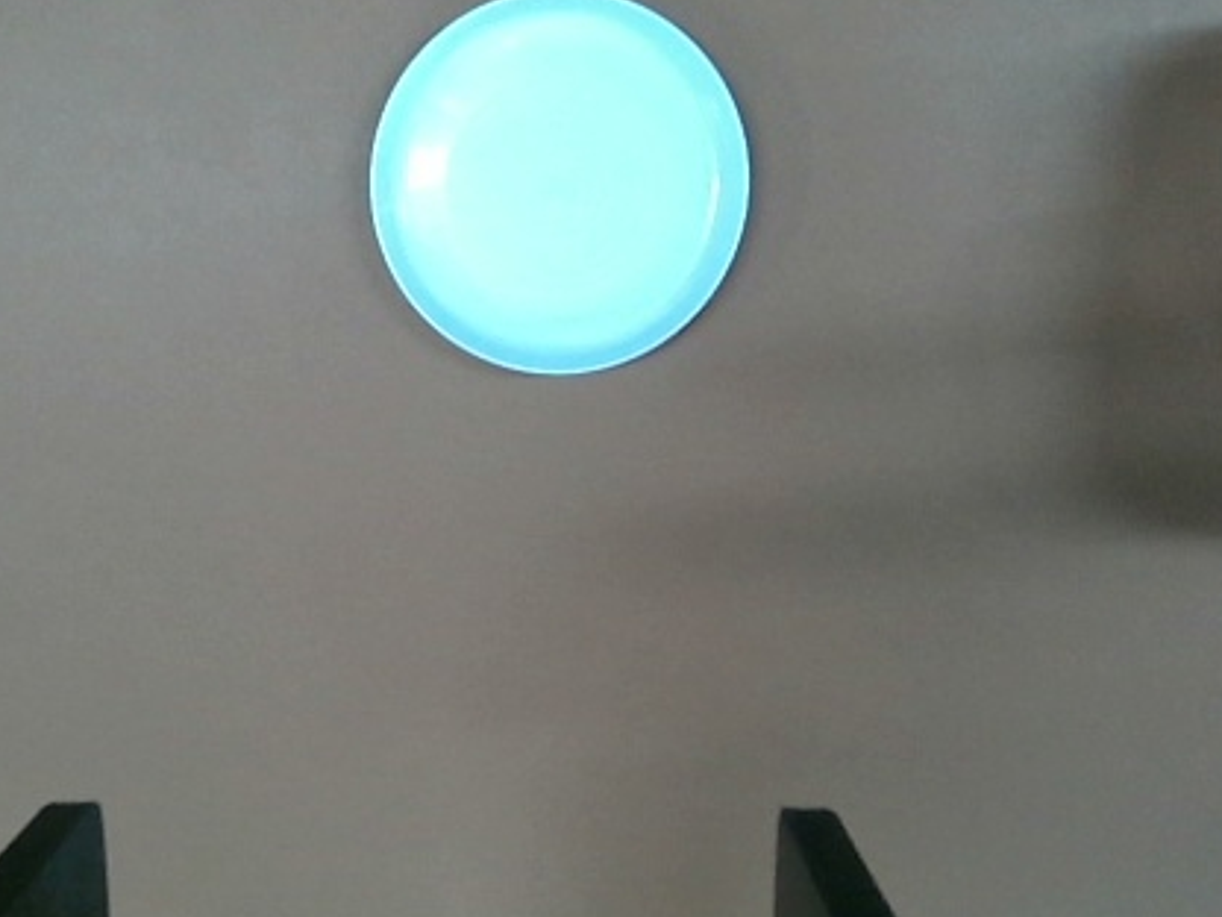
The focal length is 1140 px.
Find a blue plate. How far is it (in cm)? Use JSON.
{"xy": [556, 151], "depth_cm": 57.1}
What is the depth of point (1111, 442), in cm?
58.8
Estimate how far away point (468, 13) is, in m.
0.550
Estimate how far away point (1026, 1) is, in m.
0.553
